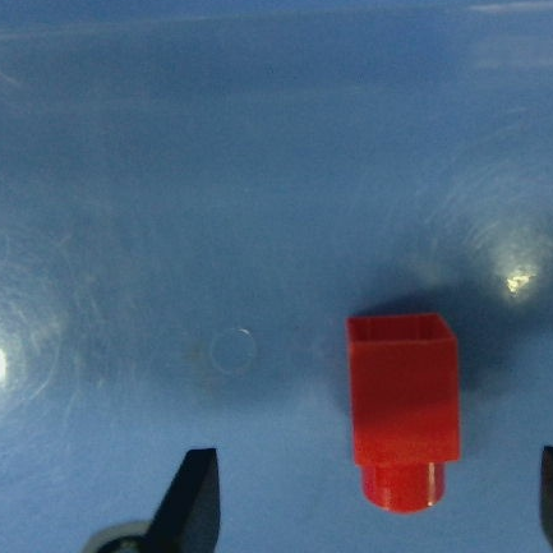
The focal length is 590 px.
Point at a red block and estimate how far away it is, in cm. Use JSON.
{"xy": [404, 368], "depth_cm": 17.1}
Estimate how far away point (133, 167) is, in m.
0.193
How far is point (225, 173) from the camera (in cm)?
19.4
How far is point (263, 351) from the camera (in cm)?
20.1
